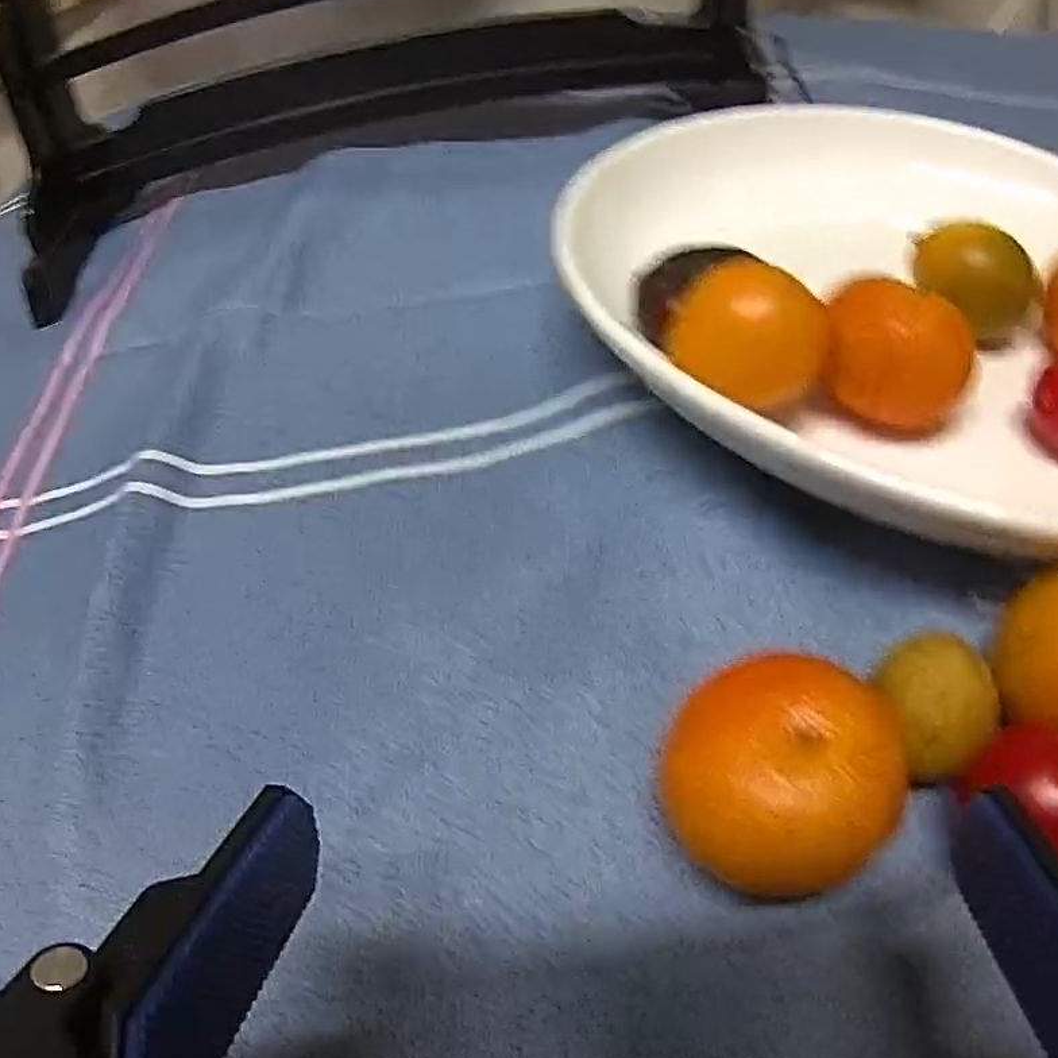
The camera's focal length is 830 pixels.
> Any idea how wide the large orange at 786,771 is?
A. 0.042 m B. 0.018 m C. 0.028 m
A
